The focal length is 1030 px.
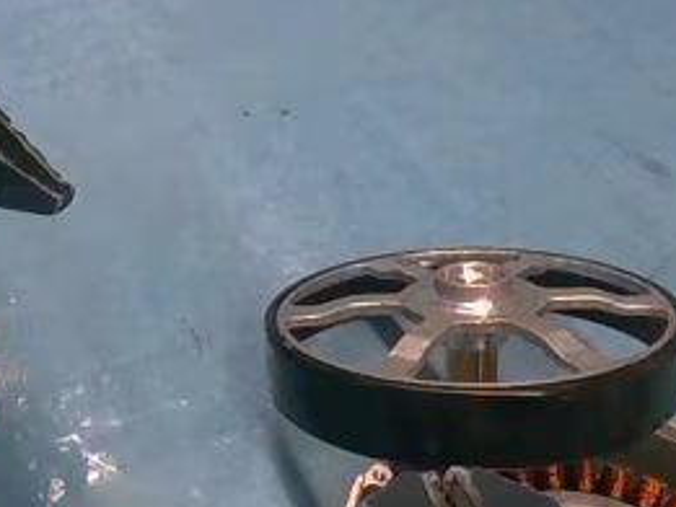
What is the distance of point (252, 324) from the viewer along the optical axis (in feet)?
0.80

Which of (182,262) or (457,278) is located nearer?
(457,278)

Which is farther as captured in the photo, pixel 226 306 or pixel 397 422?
pixel 226 306

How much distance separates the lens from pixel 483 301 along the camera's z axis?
0.656 feet

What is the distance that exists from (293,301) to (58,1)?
17.6cm

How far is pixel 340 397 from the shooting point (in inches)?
6.85

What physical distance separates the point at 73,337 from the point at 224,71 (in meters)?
0.11

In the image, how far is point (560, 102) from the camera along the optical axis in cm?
32.5

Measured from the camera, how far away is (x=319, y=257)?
0.861 ft

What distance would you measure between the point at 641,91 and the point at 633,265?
0.08m

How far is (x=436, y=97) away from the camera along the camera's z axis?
318 millimetres

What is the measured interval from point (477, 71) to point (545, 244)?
0.08 meters

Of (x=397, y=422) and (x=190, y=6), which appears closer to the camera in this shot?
(x=397, y=422)

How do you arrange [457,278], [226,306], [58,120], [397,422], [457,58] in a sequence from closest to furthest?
[397,422], [457,278], [226,306], [58,120], [457,58]

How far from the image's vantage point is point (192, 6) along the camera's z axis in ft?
1.11

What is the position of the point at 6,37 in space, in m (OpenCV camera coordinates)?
(-0.099, -0.064, 0.316)

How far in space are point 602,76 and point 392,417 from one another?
202mm

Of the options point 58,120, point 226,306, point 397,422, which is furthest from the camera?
point 58,120

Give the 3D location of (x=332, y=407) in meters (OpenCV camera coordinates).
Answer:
(-0.001, 0.027, 0.175)

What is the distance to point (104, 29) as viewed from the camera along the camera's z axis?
12.77 inches

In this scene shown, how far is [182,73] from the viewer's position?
1.024 feet

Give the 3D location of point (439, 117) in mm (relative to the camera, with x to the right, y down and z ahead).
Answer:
(30, -39, 312)

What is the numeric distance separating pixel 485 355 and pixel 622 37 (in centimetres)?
19.8
